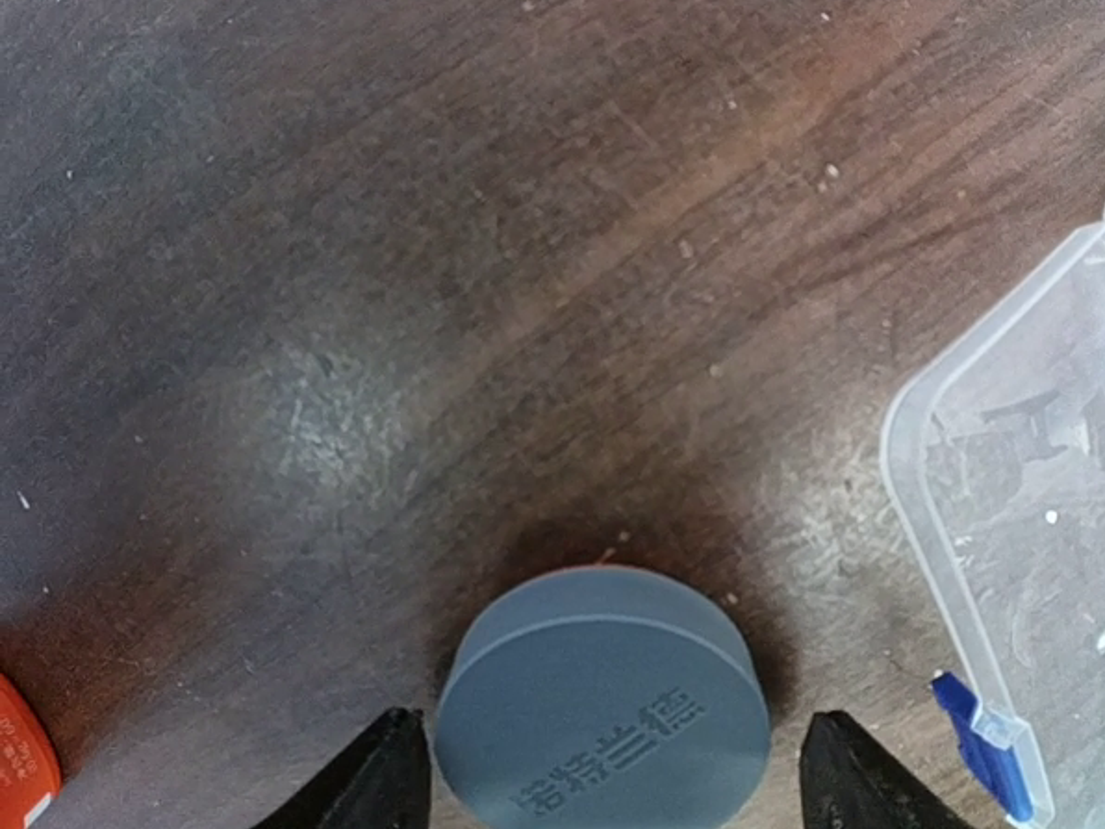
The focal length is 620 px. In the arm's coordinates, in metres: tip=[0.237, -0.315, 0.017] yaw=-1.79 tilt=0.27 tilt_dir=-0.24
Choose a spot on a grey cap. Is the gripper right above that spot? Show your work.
Grey cap: pixel (603, 722)
Going straight down, the gripper lands at: (616, 748)
Offset right in the picture: about -0.003 m
Offset up in the picture: about 0.013 m
Picture right, in the arm's axes = (cos(yaw), sin(yaw)) = (cos(-1.79), sin(-1.79)) = (-0.217, -0.976)
Picture up, in the arm's axes = (-sin(yaw), cos(yaw)) = (0.976, -0.217)
Move = offset right * picture right + offset up * picture up = -0.003 * (-0.217, -0.976) + 0.013 * (0.976, -0.217) = (0.013, 0.000) m
New position = tip + move = (0.237, -0.315) + (0.013, 0.000) = (0.250, -0.315) m
Length of the move = sqrt(0.013^2 + 0.000^2) = 0.013 m
Lined up (within 0.02 m)? 0.013 < 0.02, so yes
